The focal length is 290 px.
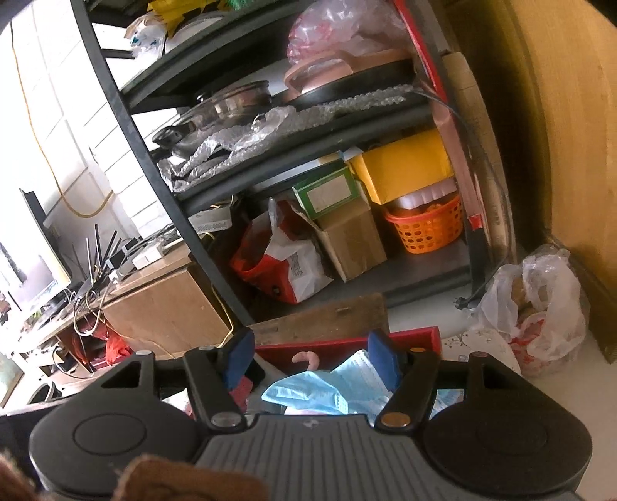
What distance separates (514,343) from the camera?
41.5 cm

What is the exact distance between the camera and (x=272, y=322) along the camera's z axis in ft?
1.717

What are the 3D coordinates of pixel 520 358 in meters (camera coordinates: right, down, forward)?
(0.374, 0.163, 0.396)

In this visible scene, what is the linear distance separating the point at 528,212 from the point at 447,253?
28.9cm

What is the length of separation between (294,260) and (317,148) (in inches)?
11.41

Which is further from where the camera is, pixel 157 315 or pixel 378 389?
pixel 157 315

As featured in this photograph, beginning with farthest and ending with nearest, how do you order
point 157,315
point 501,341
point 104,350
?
point 104,350
point 157,315
point 501,341

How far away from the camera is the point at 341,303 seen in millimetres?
487

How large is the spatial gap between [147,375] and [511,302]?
56.7 centimetres

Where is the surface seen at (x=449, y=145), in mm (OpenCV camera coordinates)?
(228, -203, 405)

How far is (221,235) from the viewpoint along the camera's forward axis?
661 mm

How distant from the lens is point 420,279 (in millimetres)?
608

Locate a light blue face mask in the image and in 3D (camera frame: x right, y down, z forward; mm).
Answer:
[331, 389], at (14, 80, 179)

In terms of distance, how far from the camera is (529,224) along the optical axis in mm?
615

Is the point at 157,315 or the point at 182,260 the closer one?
the point at 182,260

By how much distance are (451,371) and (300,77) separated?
461mm

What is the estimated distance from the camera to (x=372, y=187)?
548mm

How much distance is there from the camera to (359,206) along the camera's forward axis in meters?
0.641
